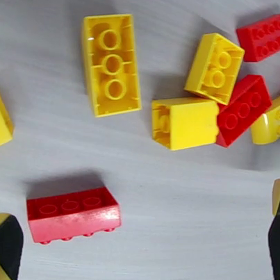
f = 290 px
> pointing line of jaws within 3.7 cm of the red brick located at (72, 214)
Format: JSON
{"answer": false}
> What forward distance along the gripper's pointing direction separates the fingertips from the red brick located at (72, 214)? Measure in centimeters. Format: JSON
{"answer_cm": 6.4}
